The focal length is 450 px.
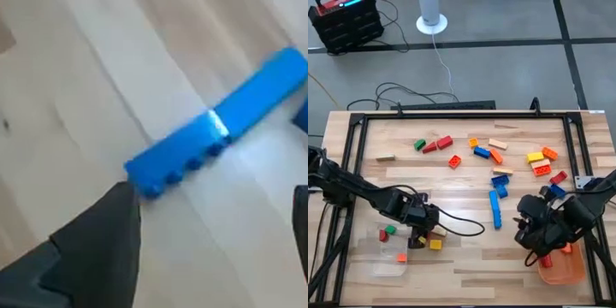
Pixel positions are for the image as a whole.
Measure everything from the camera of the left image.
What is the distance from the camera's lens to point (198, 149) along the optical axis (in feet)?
0.92

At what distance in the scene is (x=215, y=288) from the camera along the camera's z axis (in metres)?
0.28

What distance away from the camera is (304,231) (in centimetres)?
9.8

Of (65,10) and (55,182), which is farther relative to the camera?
(65,10)

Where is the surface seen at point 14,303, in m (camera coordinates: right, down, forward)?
(-0.014, 0.015, 0.048)

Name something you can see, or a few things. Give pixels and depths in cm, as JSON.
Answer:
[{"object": "long blue bar", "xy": [221, 137], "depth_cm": 28.3}]

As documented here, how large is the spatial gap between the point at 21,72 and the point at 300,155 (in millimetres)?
200

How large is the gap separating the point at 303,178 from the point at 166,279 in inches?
4.31

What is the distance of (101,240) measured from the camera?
78 millimetres

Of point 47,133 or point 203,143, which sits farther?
point 47,133

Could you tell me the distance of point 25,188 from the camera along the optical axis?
0.30 m

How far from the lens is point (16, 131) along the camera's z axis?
1.009 feet

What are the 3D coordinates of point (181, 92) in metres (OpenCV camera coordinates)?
(0.019, -0.043, 0.309)

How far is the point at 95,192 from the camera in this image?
0.976 feet

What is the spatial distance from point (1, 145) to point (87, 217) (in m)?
0.24

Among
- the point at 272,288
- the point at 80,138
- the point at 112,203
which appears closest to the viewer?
the point at 112,203

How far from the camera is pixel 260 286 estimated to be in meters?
0.28

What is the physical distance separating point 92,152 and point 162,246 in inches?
3.02
